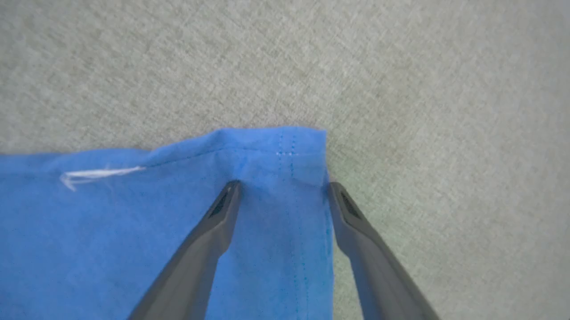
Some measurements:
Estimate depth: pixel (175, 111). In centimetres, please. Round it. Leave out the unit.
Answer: 9
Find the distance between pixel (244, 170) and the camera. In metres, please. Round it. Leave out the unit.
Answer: 0.09
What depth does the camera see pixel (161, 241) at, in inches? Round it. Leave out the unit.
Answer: 4
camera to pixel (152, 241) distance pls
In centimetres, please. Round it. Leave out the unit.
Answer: 9
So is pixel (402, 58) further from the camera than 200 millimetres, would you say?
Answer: no
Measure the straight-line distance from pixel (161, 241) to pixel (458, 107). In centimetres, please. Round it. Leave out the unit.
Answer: 16
